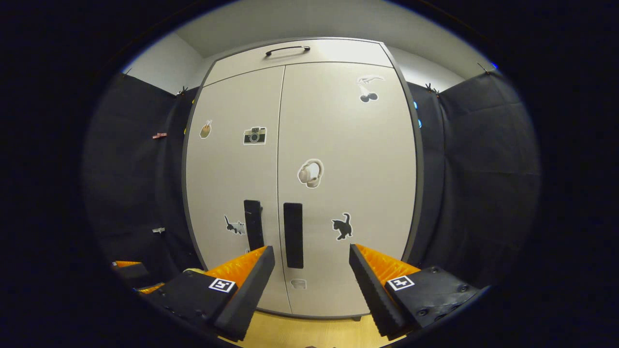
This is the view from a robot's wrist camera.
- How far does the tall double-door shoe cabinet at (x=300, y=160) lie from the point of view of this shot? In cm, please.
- 27.6 centimeters
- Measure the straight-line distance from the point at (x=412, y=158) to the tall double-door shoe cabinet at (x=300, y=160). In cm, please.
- 21.3 centimeters
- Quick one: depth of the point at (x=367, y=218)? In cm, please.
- 26.2 centimeters
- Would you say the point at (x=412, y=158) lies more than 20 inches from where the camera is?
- No
